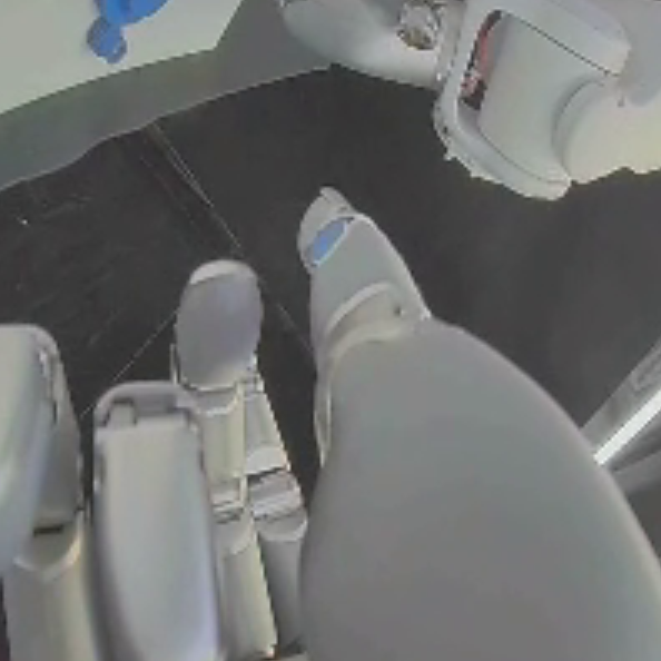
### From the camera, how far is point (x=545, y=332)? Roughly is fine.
45 in

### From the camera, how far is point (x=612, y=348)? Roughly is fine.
46 in

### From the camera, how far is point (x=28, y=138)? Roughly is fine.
11 in

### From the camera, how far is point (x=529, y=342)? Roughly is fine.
46 in

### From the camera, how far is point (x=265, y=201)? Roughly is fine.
43 in

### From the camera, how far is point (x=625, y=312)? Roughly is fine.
45 in

